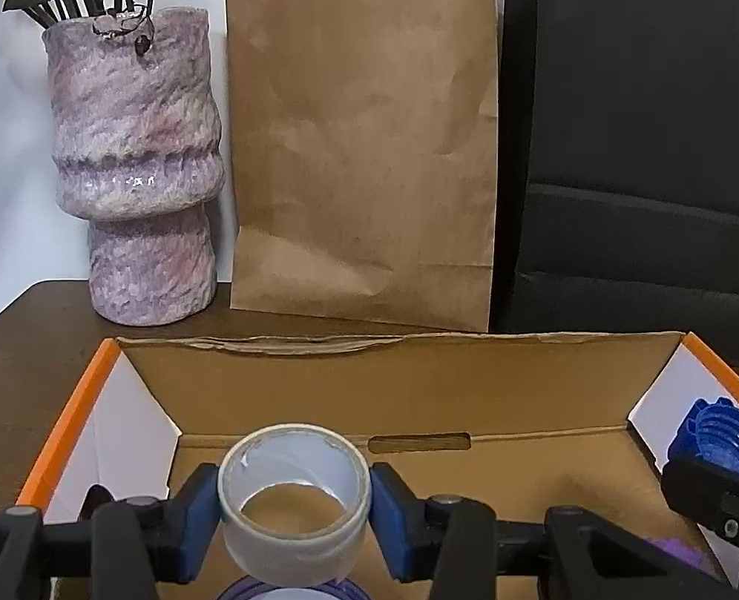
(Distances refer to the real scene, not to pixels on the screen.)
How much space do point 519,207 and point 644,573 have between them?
32.6 centimetres

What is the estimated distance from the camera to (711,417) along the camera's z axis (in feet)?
0.540

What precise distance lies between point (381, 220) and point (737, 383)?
0.272 m

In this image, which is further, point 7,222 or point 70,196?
point 7,222

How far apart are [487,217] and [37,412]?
0.350 meters

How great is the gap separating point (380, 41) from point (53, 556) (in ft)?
1.257

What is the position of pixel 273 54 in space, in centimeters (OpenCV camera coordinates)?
(-6.9, -19.0, 39.2)

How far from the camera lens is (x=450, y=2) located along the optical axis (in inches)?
14.31

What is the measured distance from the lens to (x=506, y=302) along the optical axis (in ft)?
1.349

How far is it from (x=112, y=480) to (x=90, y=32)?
0.283 metres

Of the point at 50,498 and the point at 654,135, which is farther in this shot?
the point at 654,135

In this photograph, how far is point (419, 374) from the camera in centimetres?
29.1

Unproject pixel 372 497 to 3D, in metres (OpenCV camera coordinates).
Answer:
(0.001, 0.049, 0.132)

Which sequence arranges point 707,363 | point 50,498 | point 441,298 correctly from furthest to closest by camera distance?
point 441,298 → point 707,363 → point 50,498

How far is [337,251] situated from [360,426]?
6.61 inches

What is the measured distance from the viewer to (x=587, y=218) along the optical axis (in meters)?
0.371

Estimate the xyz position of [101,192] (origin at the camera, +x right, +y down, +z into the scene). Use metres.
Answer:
(-0.184, -0.078, 0.349)

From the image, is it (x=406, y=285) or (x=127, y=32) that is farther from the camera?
(x=406, y=285)

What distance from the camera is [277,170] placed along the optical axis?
422 mm

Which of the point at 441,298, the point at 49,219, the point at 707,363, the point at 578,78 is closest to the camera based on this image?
the point at 707,363

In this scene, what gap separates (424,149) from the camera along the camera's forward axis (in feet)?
1.300

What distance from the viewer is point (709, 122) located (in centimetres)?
33.7

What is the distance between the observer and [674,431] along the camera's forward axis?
0.935 ft
